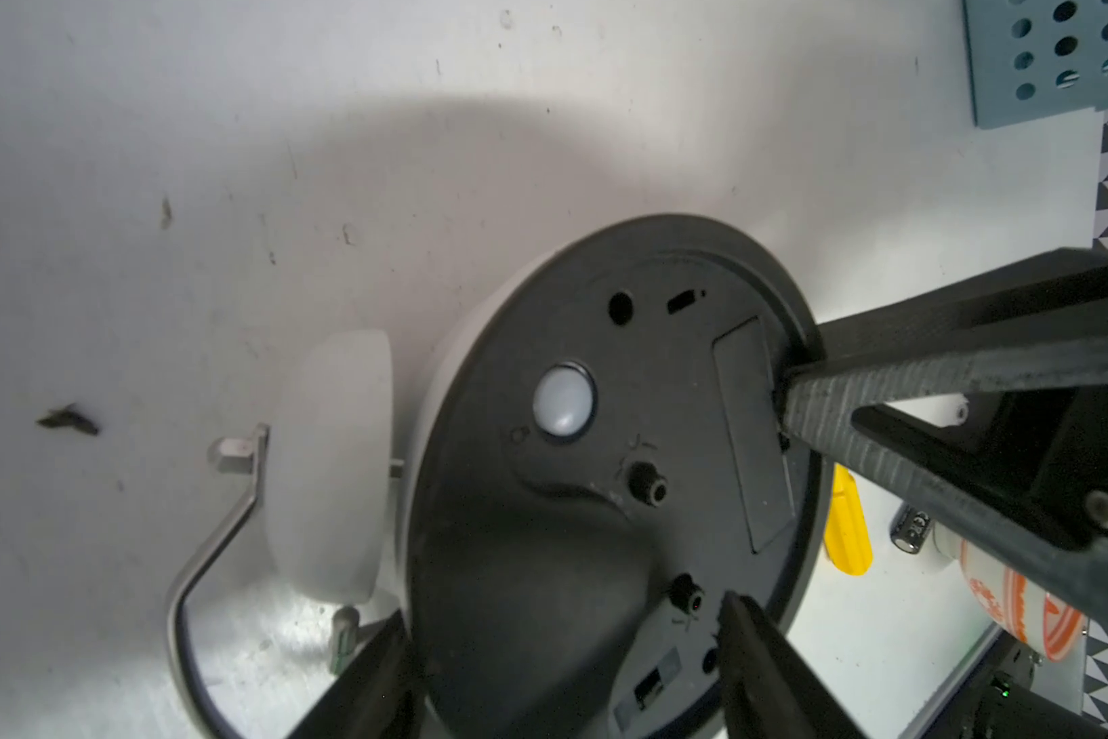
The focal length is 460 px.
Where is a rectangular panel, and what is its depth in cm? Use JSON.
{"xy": [751, 432], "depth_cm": 11.9}
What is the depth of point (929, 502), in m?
0.11
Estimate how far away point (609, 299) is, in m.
0.10
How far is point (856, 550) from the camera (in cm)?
21.2
